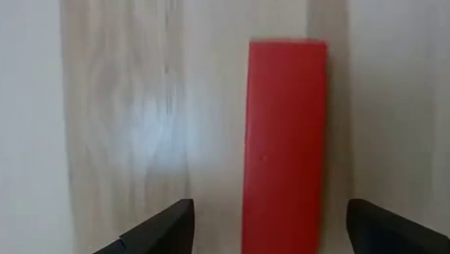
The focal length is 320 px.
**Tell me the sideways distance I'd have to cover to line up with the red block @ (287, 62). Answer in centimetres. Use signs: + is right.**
0.5

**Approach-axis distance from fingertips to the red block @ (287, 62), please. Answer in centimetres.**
0.8

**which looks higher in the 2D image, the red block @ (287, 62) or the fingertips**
the red block @ (287, 62)

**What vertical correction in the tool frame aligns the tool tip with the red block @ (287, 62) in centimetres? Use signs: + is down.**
-5.0

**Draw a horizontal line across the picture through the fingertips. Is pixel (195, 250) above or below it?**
below

